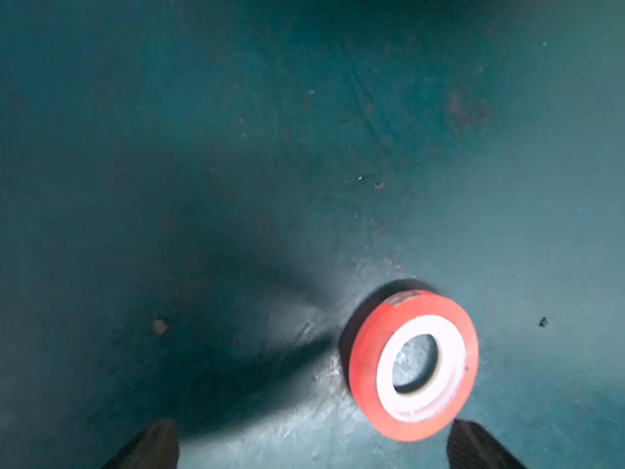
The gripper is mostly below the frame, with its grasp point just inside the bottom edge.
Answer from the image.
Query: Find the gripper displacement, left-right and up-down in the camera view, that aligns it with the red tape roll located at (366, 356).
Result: right by 0.018 m, then up by 0.006 m
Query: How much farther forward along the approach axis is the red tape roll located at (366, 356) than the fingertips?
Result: 0.027 m
